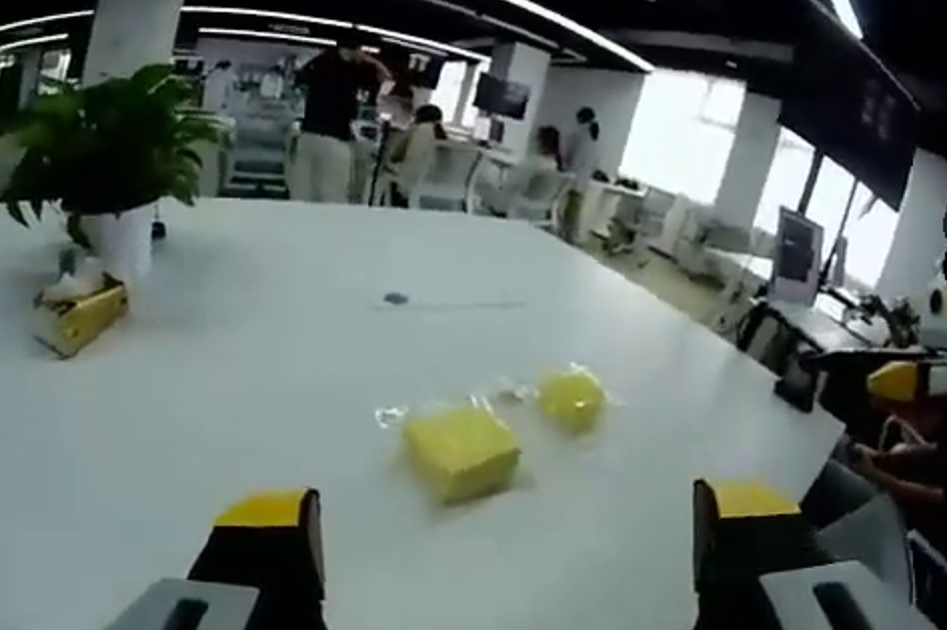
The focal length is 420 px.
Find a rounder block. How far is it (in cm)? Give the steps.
Location: (573, 399)
Edges: (542, 378), (600, 417)
Apparent size = √((600 − 542)² + (417 − 378)²) = 70 px
Physical size ≈ 8.6 cm
Distance from the camera = focal length × physical size ÷ apparent size = 420 × 8.6 ÷ 70 = 51.6 cm
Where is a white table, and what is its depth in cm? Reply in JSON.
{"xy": [217, 395], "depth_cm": 35.4}
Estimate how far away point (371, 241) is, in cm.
90.0
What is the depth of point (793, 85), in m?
0.688
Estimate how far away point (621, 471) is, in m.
0.430
